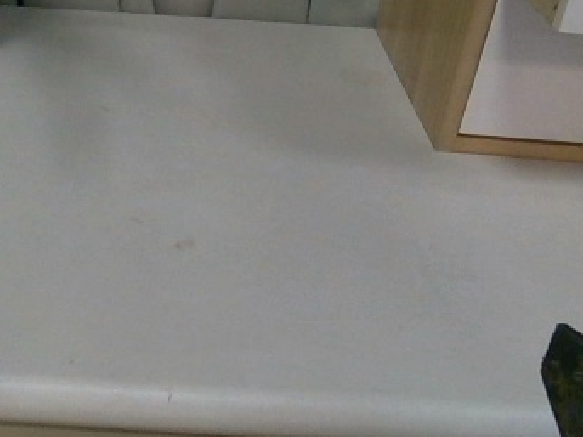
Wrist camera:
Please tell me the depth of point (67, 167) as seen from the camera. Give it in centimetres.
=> 42 centimetres
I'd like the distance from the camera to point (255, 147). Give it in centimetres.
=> 47 centimetres
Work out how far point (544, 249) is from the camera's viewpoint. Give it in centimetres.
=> 41 centimetres
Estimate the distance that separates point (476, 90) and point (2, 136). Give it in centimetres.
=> 32 centimetres
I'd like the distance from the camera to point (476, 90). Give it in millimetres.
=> 462 millimetres
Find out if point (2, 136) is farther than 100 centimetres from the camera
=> nope
